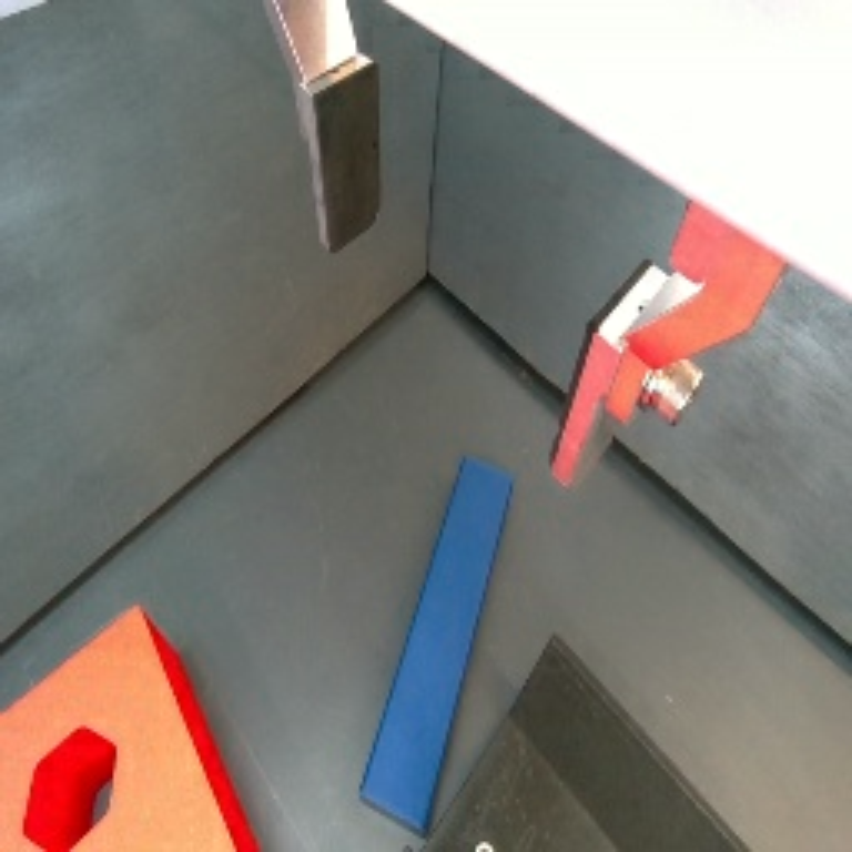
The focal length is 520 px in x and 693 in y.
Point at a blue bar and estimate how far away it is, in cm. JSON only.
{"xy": [407, 760], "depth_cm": 23.8}
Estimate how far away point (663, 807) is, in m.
0.222
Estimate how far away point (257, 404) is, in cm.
34.3
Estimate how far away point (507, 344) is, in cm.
38.5
